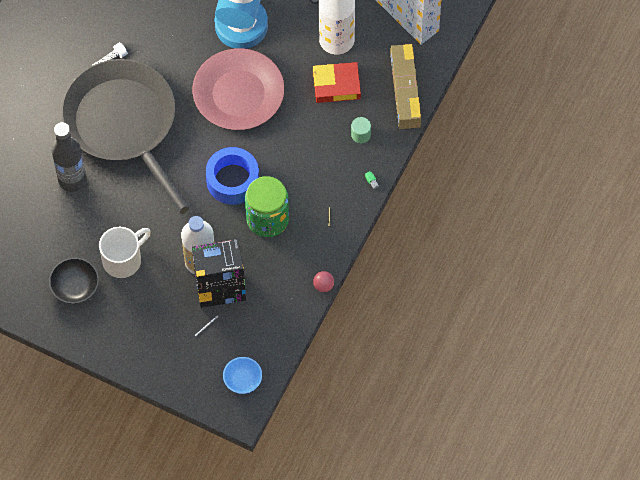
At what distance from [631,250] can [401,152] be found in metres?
0.893

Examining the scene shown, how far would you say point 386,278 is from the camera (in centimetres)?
613.4

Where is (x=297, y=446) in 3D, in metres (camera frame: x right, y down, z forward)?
(-0.051, 0.472, 5.961)

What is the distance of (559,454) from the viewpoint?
234.24 inches

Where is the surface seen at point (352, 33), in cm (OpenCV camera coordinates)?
(6.9, -44.0, 555.3)

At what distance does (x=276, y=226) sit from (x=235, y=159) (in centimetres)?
18.9

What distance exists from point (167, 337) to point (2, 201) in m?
0.469

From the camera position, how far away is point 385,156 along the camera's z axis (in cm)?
549.6

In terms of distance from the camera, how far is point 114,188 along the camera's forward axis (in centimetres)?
546.8

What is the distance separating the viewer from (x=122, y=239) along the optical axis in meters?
5.396

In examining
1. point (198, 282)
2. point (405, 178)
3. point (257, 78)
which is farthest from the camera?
point (405, 178)

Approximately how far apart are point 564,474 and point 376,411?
453mm

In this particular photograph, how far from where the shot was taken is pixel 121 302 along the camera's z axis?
17.587 feet

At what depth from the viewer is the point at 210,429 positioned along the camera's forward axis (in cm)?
525.5

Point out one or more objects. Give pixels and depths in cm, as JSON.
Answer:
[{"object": "bolt", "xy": [115, 53], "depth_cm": 557.7}, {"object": "bowl", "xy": [242, 375], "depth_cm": 528.8}]

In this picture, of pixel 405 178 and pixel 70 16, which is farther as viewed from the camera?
pixel 405 178

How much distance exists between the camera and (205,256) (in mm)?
5224
